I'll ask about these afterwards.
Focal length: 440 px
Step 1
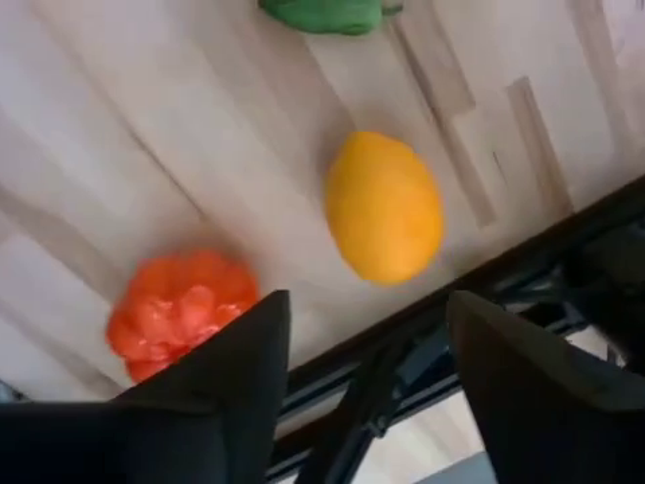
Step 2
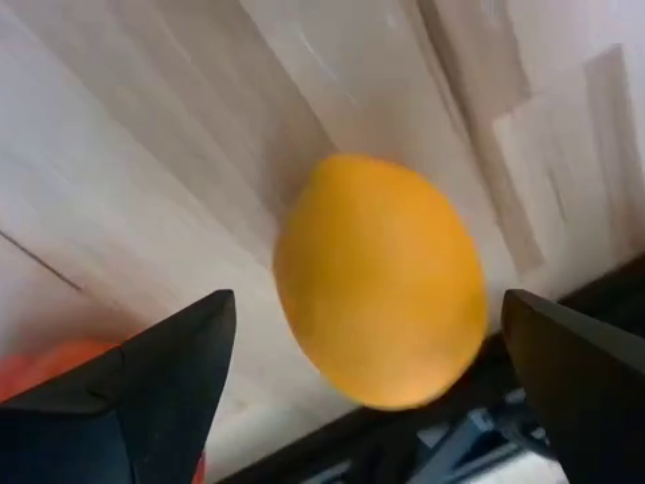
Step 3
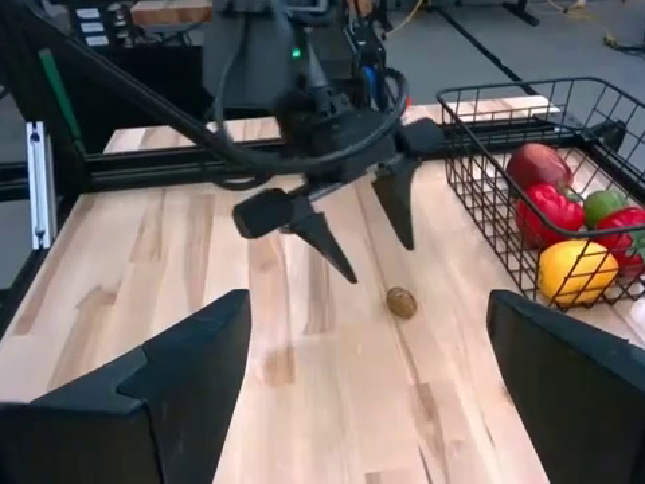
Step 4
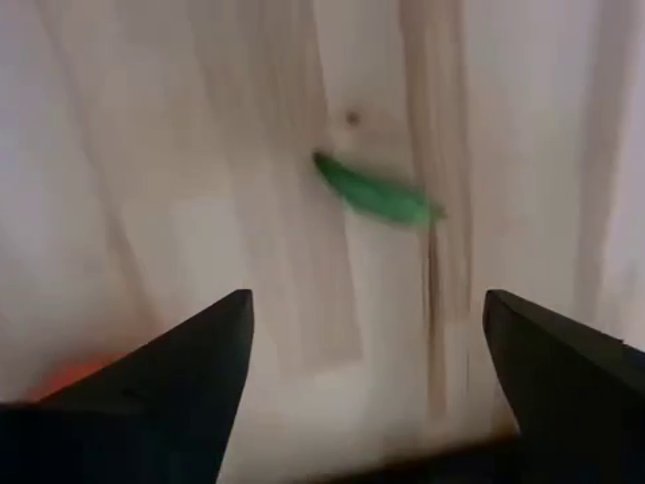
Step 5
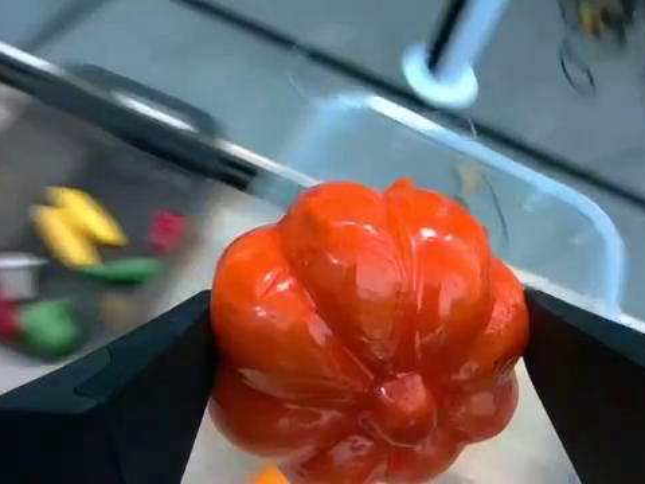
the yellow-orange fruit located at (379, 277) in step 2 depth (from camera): 0.102 m
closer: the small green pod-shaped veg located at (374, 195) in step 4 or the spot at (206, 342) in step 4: the spot at (206, 342) in step 4
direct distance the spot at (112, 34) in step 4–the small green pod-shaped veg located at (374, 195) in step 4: 0.112 m
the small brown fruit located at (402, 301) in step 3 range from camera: 0.416 m
